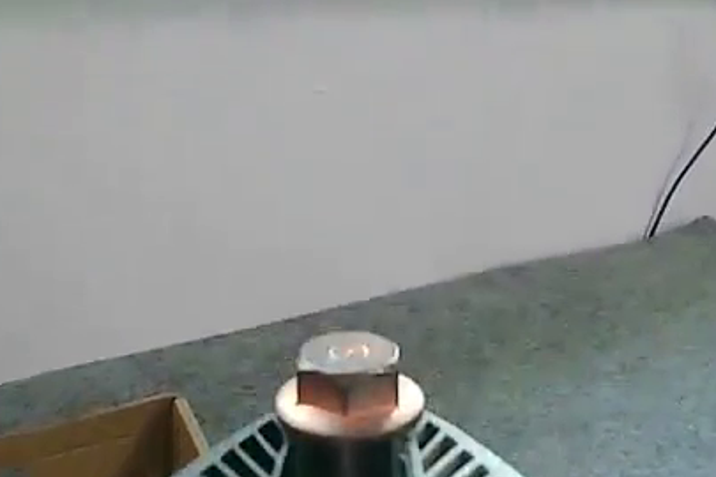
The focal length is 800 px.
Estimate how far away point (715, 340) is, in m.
0.575
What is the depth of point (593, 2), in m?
0.516
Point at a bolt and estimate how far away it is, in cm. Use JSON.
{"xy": [343, 370], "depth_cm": 11.2}
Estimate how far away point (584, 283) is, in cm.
61.5
